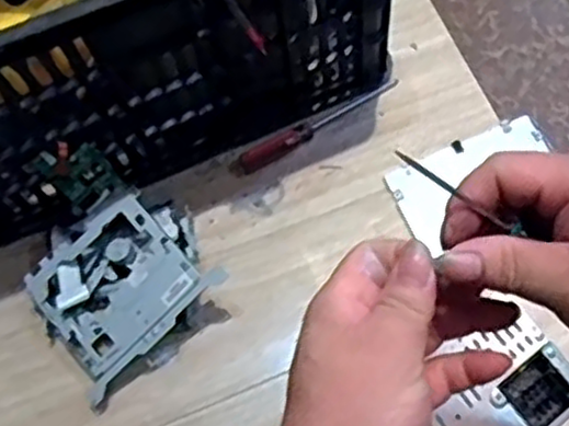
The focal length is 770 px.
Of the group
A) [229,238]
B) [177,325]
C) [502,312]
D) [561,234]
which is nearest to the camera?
[561,234]

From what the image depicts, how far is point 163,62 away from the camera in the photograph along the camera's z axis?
715mm

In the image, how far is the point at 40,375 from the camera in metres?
0.797

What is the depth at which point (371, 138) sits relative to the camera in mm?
855

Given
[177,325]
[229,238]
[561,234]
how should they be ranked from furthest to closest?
[229,238] > [177,325] > [561,234]

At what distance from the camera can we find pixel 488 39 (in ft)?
2.923

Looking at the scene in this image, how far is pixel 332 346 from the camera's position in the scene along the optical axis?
294 millimetres

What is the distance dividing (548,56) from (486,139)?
0.135 meters

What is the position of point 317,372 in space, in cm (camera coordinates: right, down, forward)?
(1.3, 6.0, 29.1)

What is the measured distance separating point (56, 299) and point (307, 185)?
0.914 ft

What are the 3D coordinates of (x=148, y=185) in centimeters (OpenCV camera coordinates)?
(-14.6, -3.0, 85.9)

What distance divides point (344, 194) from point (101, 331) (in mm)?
284

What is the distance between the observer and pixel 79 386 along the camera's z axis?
0.785m

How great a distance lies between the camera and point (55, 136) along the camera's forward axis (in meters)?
0.738

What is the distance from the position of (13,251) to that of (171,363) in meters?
0.220

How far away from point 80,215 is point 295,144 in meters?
0.235

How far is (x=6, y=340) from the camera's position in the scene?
816mm

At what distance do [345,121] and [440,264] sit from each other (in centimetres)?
55.6

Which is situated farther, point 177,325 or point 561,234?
point 177,325

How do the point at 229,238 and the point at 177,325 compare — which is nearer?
the point at 177,325

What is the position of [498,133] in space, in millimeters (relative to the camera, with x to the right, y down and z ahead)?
(237, -89, 842)

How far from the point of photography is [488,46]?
0.887 meters
